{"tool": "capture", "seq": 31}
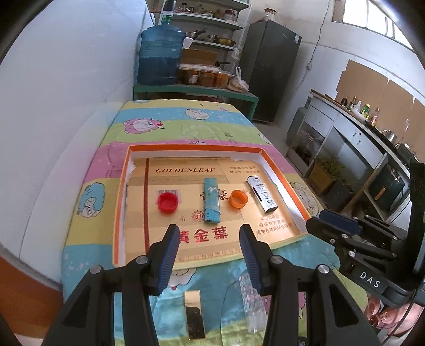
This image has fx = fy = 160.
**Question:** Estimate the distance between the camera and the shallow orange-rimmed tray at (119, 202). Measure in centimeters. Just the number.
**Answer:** 19.9

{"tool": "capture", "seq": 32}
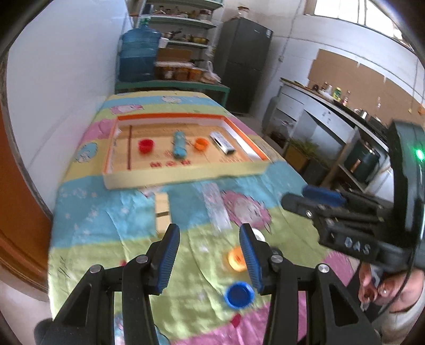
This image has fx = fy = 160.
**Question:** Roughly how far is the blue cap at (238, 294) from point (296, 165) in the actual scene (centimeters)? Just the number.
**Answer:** 142.8

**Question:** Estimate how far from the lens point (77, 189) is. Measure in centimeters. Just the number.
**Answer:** 19.6

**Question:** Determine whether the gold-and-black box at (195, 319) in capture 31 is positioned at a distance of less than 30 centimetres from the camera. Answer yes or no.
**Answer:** yes

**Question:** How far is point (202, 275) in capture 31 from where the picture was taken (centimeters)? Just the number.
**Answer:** 18.1

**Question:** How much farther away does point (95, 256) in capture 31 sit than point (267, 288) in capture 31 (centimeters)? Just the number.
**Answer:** 9.8

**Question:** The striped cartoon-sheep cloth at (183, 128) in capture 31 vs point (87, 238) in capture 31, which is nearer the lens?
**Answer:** point (87, 238) in capture 31

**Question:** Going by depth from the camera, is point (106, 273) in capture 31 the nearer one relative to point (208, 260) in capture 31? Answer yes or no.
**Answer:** yes

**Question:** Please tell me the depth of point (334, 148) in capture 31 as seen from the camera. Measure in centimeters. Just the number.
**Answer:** 114.8

